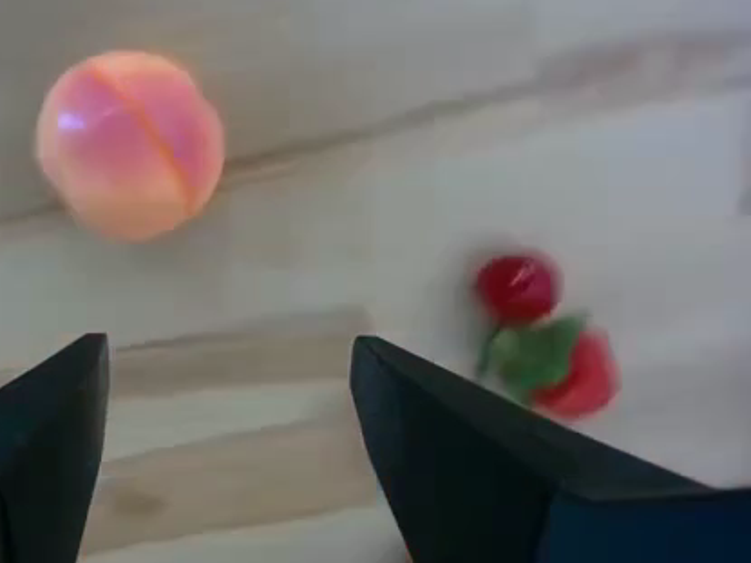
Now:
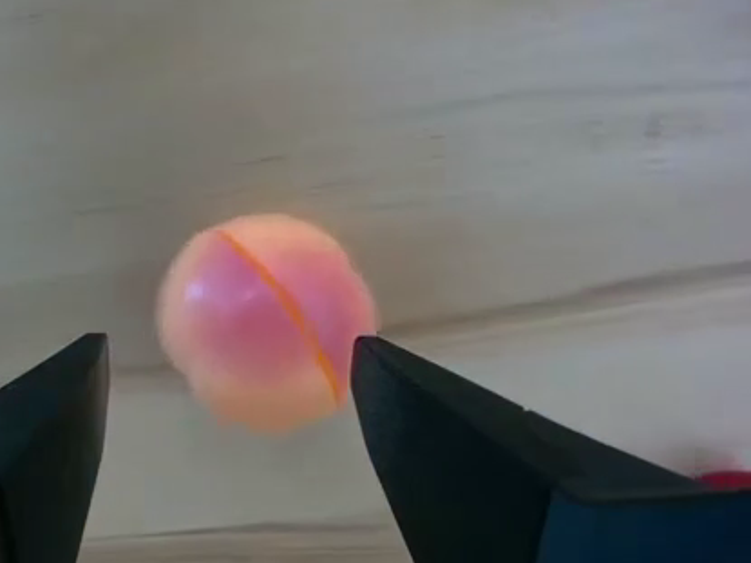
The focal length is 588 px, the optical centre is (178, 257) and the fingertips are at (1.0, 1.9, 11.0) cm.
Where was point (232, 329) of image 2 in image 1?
[99, 153]
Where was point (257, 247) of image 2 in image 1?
[115, 81]
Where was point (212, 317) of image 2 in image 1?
[82, 144]
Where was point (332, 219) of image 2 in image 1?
[183, 56]
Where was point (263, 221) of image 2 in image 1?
[120, 61]
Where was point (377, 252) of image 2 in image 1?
[225, 85]
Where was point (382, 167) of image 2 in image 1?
[223, 9]
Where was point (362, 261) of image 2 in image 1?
[212, 91]
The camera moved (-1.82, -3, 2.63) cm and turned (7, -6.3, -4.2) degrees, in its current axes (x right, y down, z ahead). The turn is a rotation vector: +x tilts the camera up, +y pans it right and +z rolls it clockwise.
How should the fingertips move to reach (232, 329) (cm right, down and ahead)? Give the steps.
Match in image 1: (99, 153)
Lens distortion: small
With the camera's turn undone = (99, 153) rotated by (-7, 6.3, 4.2) degrees = (170, 223)
Shift in y = 223 - 329 = -106 px
Pixels from centre = 223 - 257 = -34 px
Depth = (focal length * move down - pixels from centre * move ahead) / shift = (588 * (-3) - (-34) * 2.63) / (-106) = (-1764 - (-89.42)) / (-106) = -1674.58 / (-106) = 15.8 cm
Right of the camera = (x - centre x) * depth / focal length = (232 - 178) * 15.8 / 588 = 1.5 cm
Down from the camera = (y - centre y) * depth / focal length = (329 - 257) * 15.8 / 588 = 1.9 cm
Offset = (right, down, depth) - fingertips = (1.5, 1.9, 15.8) - (1.0, 1.9, 11.0) = (0.5, 0.0, 4.8) cm
Between the fingers? no
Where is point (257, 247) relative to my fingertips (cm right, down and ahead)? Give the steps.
Match in image 1: (115, 81)
Lens distortion: small
With the camera's turn undone = (115, 81) rotated by (-7, 6.3, 4.2) degrees = (191, 156)
Shift in y = 156 - 247 = -91 px
Pixels from centre = 156 - 257 = -101 px
Depth = (focal length * move down - pixels from centre * move ahead) / shift = (588 * (-3) - (-101) * 2.63) / (-91) = (-1764 - (-265.63)) / (-91) = -1498.37 / (-91) = 16.5 cm
Right of the camera = (x - centre x) * depth / focal length = (257 - 178) * 16.5 / 588 = 2.2 cm
Down from the camera = (y - centre y) * depth / focal length = (247 - 257) * 16.5 / 588 = -0.3 cm
Offset = (right, down, depth) - fingertips = (2.2, -0.3, 16.5) - (1.0, 1.9, 11.0) = (1.2, -2.2, 5.5) cm
Between the fingers? no
